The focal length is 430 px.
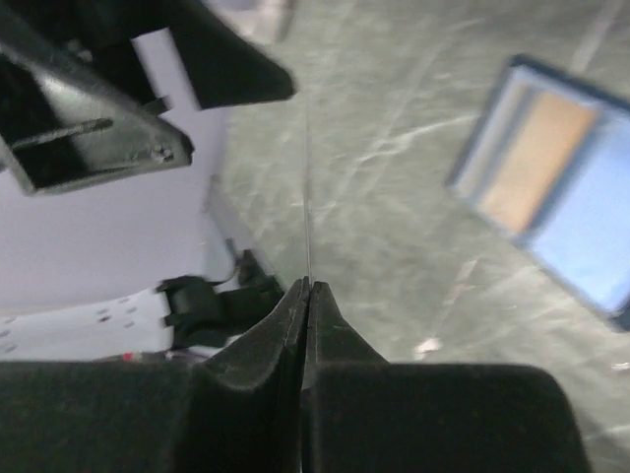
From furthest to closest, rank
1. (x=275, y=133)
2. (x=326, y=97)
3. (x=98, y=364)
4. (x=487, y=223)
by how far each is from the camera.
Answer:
(x=275, y=133) > (x=326, y=97) > (x=487, y=223) > (x=98, y=364)

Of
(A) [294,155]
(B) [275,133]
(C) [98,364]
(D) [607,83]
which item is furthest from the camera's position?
(B) [275,133]

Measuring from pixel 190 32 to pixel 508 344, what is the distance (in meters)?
0.29

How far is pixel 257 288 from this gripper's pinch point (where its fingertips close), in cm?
46.1

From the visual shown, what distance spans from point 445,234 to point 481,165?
66 millimetres

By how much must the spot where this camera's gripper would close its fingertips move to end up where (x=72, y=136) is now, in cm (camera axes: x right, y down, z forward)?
(-10.1, -6.0, 3.2)

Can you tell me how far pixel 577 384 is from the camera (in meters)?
0.26

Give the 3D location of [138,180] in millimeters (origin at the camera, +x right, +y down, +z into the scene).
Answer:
(-298, -94, 727)

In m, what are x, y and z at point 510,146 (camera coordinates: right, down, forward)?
(0.131, -0.060, 0.281)

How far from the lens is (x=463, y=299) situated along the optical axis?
33.1cm

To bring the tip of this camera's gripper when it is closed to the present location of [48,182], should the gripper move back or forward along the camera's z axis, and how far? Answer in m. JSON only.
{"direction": "forward", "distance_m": 0.044}

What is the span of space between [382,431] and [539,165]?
10.95 inches

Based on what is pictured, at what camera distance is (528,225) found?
275mm

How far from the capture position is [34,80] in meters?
0.17

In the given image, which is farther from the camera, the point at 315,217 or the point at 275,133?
the point at 275,133

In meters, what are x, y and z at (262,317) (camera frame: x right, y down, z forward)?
(-0.070, 0.109, 0.578)

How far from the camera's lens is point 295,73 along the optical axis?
524 millimetres

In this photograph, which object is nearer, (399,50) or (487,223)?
(487,223)

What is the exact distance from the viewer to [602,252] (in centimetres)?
23.6

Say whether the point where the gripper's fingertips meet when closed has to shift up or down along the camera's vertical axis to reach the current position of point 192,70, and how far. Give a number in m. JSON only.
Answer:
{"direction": "up", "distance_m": 0.117}

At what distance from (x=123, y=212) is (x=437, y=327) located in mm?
601

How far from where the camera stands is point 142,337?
488 mm

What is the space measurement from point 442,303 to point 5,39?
0.32m

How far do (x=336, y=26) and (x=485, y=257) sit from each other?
0.29 m

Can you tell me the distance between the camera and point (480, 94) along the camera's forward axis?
307 millimetres

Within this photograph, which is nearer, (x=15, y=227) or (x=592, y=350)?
(x=592, y=350)

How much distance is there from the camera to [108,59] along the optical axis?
23.8cm
